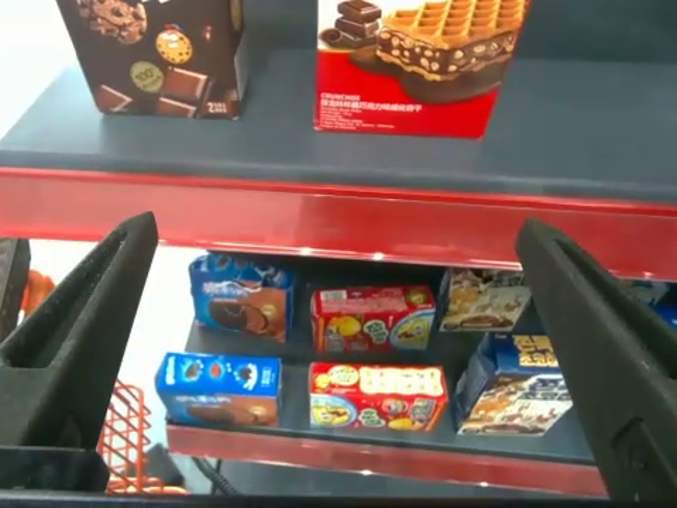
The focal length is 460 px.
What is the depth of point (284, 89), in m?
0.288
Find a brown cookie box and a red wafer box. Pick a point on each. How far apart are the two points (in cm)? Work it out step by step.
Brown cookie box: pixel (153, 57), depth ≈ 24.5 cm
Red wafer box: pixel (421, 64), depth ≈ 22.3 cm
Difference in the image plane ≈ 13.8 cm
Depth difference = 24.5 - 22.3 = 2.2 cm
Straight-line distance = √(difference in the image plane² + depth difference²) = √(13.8² + 2.2²) = 14.0 cm
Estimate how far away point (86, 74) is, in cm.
25.6
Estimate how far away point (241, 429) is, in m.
0.540
